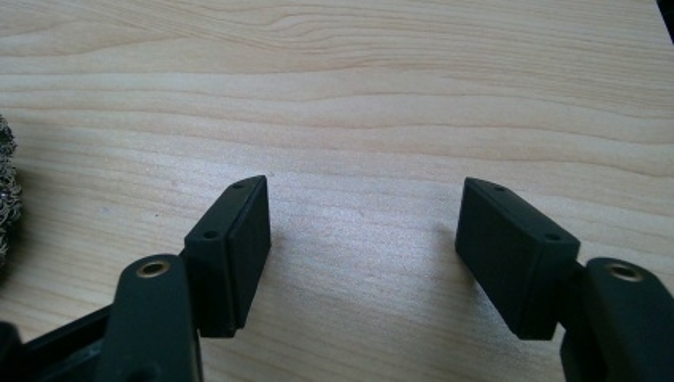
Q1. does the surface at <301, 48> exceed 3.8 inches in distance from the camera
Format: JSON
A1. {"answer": true}

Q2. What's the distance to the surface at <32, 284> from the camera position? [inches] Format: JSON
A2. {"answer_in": 4}

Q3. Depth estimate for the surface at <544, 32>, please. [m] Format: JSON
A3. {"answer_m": 0.16}

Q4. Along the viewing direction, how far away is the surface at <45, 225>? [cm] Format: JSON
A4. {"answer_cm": 11}

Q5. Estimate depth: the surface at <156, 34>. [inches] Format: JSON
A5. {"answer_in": 6}

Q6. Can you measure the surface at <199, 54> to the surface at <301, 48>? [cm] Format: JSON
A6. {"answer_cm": 4}

